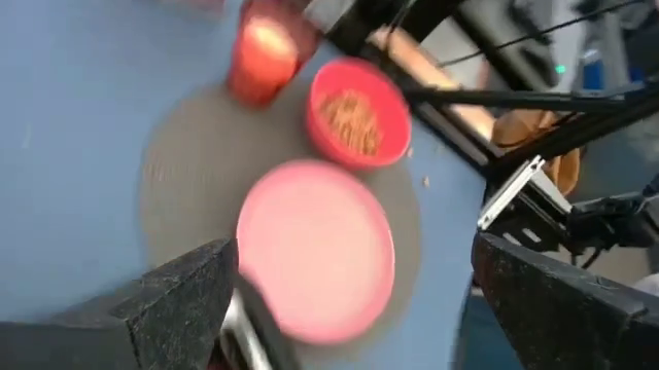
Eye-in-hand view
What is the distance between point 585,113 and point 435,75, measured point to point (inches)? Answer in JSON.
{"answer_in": 11}

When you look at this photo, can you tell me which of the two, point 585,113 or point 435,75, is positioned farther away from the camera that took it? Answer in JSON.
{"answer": "point 435,75"}

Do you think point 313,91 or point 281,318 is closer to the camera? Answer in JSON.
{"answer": "point 281,318"}

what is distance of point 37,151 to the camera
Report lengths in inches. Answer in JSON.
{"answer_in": 12}

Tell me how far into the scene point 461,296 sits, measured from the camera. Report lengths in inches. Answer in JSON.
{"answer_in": 19}

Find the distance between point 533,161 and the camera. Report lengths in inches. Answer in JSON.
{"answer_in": 22}

